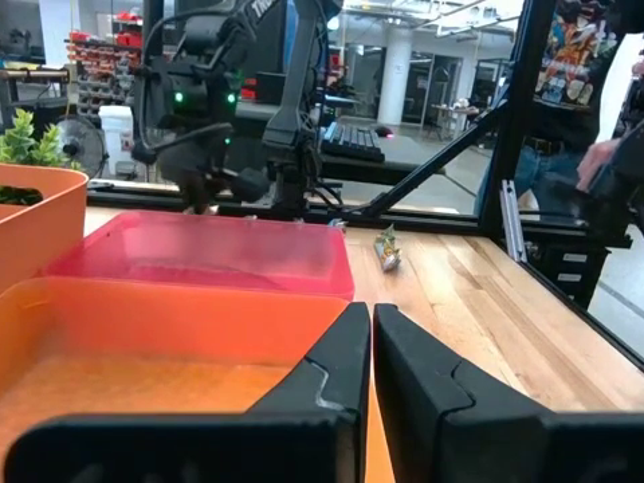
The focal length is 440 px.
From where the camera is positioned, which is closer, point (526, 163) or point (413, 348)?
point (413, 348)

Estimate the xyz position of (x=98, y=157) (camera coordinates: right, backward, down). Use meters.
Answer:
(-1.561, -3.059, -0.585)

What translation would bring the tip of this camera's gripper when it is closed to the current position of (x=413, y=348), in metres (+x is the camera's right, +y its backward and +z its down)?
(0.004, 0.031, -0.001)

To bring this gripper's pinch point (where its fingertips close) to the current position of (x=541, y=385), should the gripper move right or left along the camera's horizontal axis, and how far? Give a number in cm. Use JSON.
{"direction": "right", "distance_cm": 18.5}

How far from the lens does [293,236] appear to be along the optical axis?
0.515 meters

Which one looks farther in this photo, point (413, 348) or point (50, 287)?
point (50, 287)

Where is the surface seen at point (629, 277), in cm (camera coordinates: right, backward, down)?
(180.4, -248.2, 20.9)

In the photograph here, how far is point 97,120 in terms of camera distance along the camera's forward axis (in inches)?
138.49

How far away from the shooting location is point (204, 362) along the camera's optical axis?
367mm

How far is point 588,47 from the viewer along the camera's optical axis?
703mm

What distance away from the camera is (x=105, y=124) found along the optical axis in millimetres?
2986

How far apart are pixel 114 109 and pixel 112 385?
3248mm

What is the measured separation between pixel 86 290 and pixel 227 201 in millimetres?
416

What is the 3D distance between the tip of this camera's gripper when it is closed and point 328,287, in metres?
0.394

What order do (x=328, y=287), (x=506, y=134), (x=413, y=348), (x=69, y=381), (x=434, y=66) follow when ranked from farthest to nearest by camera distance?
(x=434, y=66), (x=506, y=134), (x=328, y=287), (x=69, y=381), (x=413, y=348)

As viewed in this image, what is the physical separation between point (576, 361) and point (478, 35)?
4.492 metres

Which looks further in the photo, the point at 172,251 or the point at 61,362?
the point at 172,251

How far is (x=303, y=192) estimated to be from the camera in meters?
0.738

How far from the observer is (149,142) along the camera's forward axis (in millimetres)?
499

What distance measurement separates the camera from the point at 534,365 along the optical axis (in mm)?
412

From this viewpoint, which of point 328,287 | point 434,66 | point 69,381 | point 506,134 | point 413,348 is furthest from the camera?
point 434,66

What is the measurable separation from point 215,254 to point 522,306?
37.7 centimetres

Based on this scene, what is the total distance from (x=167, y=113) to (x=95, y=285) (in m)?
0.231

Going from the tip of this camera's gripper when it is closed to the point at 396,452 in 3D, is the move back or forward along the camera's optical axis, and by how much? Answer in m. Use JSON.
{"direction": "back", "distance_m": 0.029}

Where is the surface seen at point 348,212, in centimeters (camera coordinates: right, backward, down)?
(4.5, -74.9, -4.9)

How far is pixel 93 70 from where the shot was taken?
352.8 cm

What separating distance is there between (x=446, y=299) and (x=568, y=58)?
491 millimetres
